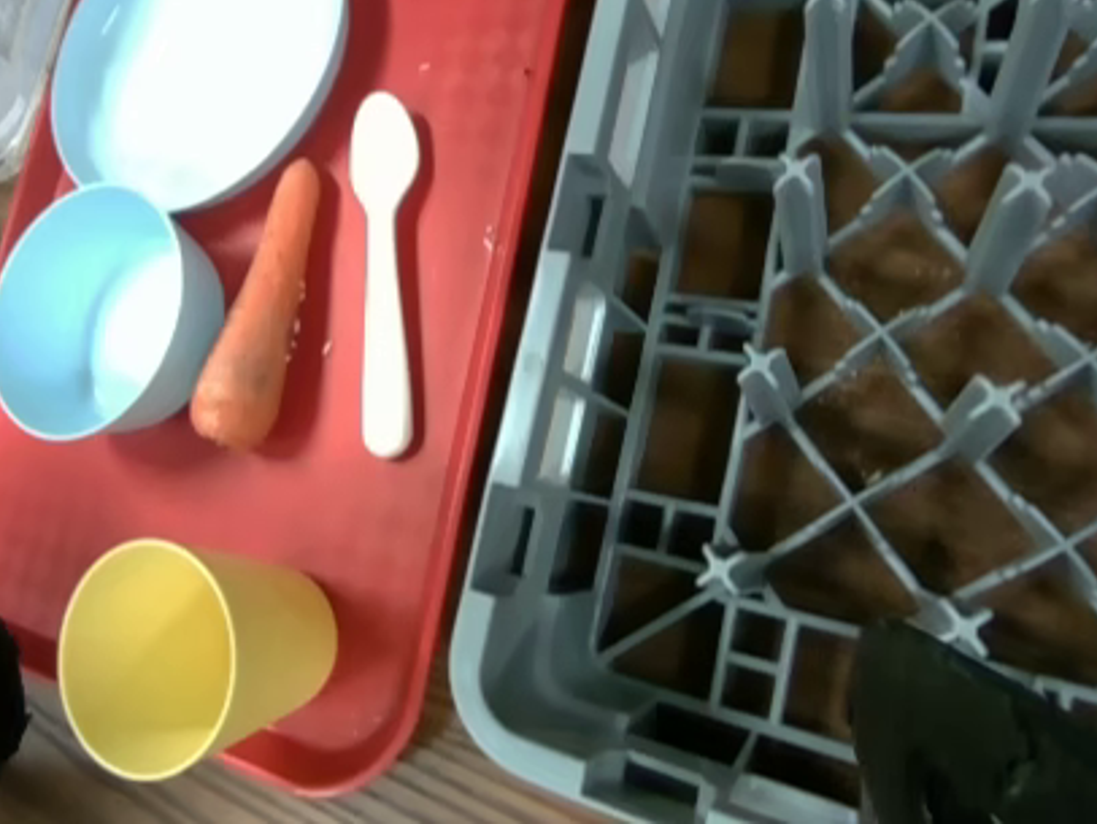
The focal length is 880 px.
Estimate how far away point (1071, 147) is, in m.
0.277
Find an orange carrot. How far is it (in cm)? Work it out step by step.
Pixel: (239, 393)
Edges: (222, 444), (315, 167)
Span in the image = sqrt((315 - 222)^2 + (444 - 167)^2) = 292 px
Physical span ≈ 13.0 cm
Depth = focal length * physical span / span in the image = 880 * 13.0 / 292 = 39.2 cm
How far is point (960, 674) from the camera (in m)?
0.077
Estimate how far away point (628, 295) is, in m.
0.315
